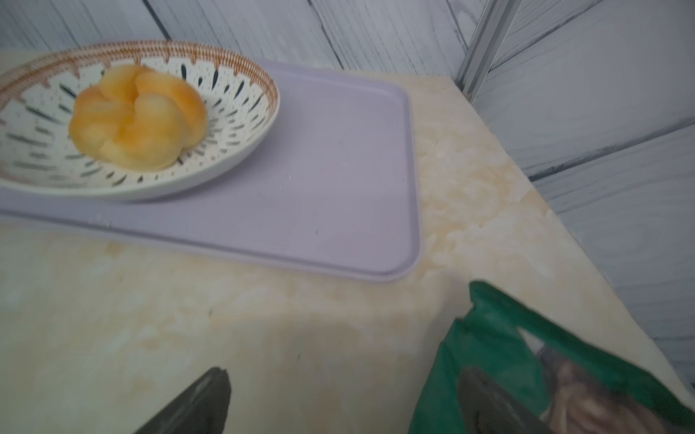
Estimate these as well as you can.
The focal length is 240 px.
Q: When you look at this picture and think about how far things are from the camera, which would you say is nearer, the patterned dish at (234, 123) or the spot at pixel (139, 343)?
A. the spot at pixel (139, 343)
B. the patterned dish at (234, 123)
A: A
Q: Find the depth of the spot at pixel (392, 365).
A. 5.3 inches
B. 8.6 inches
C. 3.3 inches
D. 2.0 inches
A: A
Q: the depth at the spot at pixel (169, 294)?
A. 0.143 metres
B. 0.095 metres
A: A
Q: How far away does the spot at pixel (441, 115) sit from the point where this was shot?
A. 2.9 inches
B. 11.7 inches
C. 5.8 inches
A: B
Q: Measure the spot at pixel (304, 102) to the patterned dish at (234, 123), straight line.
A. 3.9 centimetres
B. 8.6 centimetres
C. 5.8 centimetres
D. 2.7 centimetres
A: B
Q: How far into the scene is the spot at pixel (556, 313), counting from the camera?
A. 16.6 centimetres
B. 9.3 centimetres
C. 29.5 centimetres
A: A
